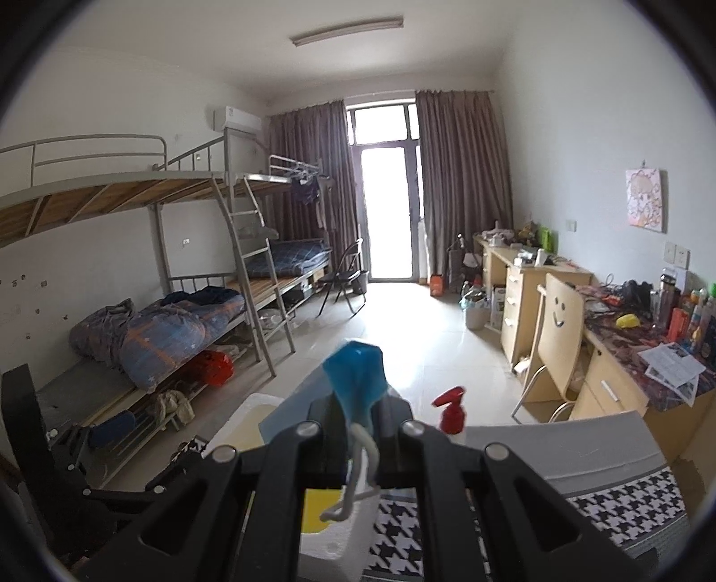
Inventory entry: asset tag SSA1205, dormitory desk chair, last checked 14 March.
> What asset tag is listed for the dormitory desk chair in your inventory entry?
The asset tag listed is SSA1205.
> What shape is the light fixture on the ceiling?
It is a long, narrow bar.
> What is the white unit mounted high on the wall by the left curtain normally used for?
It is an air conditioner, normally used to cool or heat the room.
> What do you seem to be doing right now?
I seem to be holding a blue item with a white loop over a white box, either picking it up or putting it in.
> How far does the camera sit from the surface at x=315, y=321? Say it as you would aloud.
Nine feet
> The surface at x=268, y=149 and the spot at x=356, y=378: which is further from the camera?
The surface at x=268, y=149
